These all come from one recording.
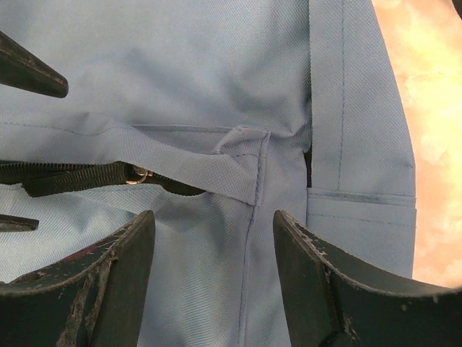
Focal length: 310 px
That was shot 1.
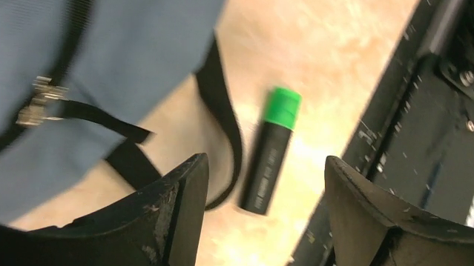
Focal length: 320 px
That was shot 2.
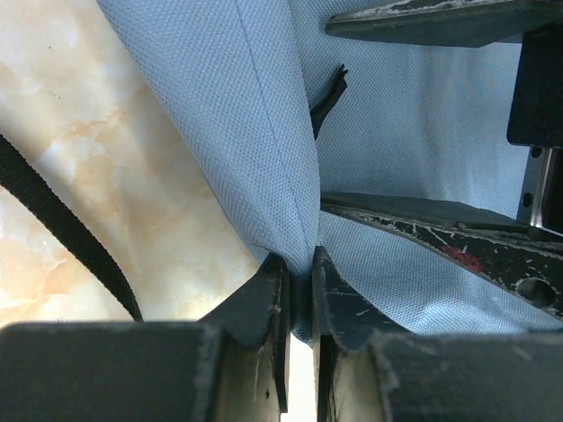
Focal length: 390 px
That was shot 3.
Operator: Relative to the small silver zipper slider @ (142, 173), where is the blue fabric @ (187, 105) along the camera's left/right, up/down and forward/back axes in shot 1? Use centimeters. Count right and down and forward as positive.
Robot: [1.7, -4.3, 4.4]
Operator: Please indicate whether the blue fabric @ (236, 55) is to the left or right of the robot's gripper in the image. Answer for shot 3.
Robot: left
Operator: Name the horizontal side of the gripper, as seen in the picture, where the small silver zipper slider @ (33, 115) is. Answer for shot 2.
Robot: left
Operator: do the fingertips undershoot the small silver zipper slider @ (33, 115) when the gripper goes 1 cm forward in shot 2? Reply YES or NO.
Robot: YES
